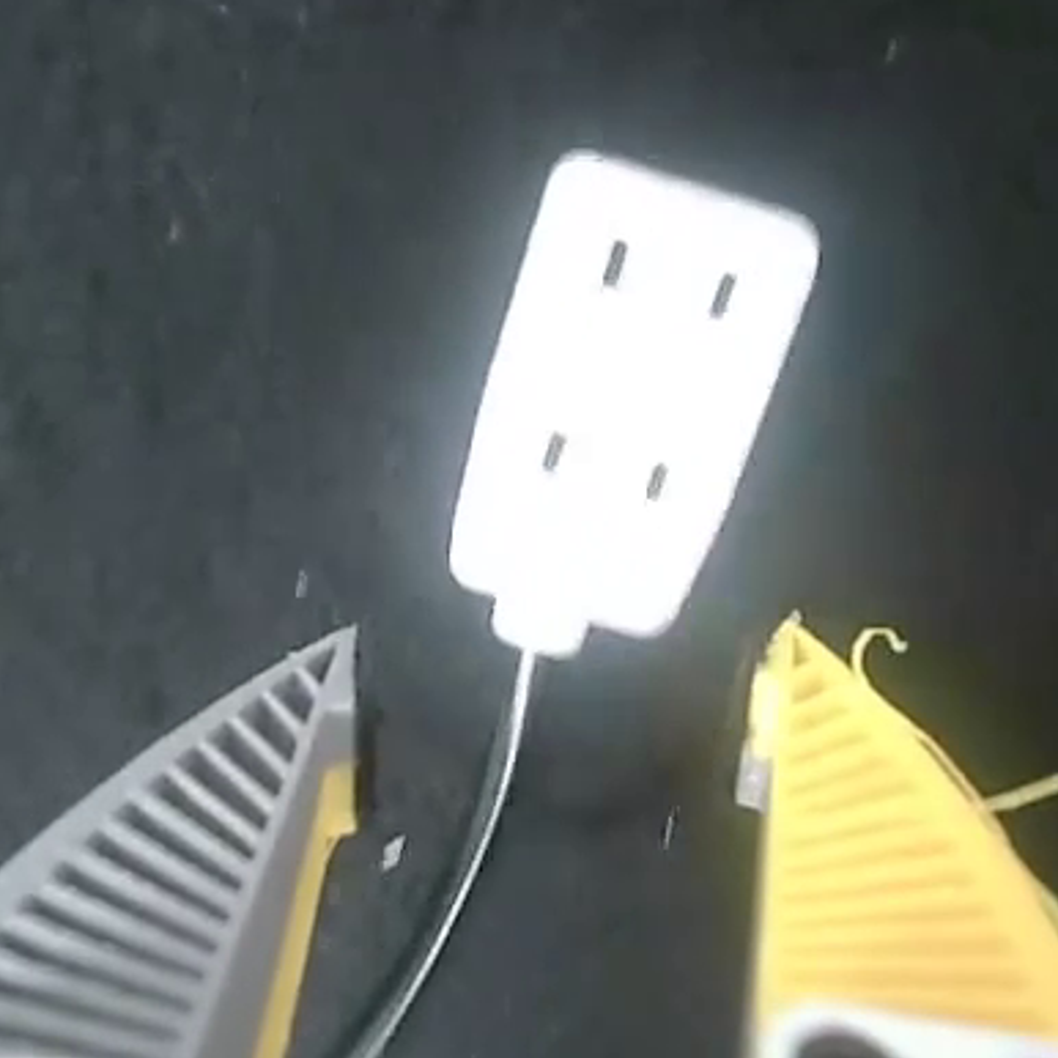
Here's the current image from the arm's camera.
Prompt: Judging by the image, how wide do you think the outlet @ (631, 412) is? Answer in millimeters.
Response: I'd estimate 33 millimeters.

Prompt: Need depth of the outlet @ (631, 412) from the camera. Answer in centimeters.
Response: Depth: 15 centimeters.

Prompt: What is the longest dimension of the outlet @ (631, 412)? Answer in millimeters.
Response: I'd say 63 millimeters.

